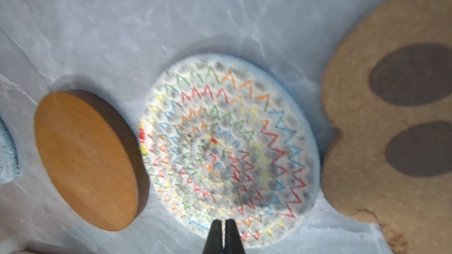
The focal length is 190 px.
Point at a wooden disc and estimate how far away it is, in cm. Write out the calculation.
Position in the image: (84, 136)
Edge pixels: (58, 92), (127, 225)
Apparent size = √((127 − 58)² + (225 − 92)²) = 150 px
Real size ≈ 10.2 cm
Distance from the camera = focal length × real size / apparent size = 190 × 10.2 / 150 = 12.9 cm
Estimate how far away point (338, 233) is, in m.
0.096
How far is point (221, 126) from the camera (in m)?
0.095
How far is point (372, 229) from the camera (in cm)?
8.9
